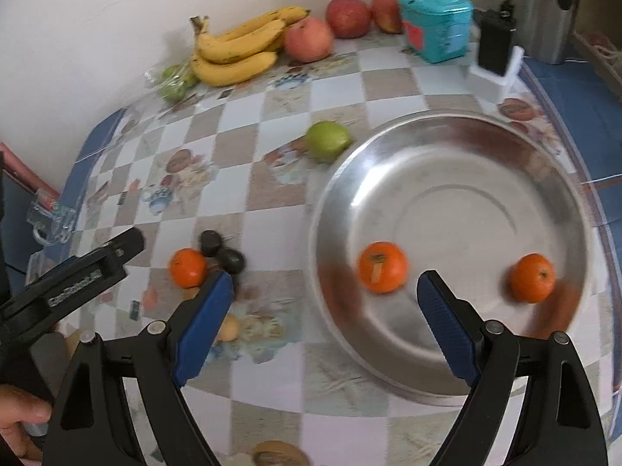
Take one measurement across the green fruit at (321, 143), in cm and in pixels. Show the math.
Physical span ~ 3.9 cm
Edge pixels: (311, 154), (341, 124)
Apparent span = sqrt((341 - 311)**2 + (154 - 124)**2) = 42 px
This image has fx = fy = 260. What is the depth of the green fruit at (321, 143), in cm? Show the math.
Distance from the camera = focal length * physical span / apparent span = 260 * 3.9 / 42 = 24.1 cm
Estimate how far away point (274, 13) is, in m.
0.34
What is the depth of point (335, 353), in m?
0.18
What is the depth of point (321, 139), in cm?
23.2
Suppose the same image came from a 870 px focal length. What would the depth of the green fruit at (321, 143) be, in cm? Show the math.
Distance from the camera = focal length * physical span / apparent span = 870 * 3.9 / 42 = 80.8 cm
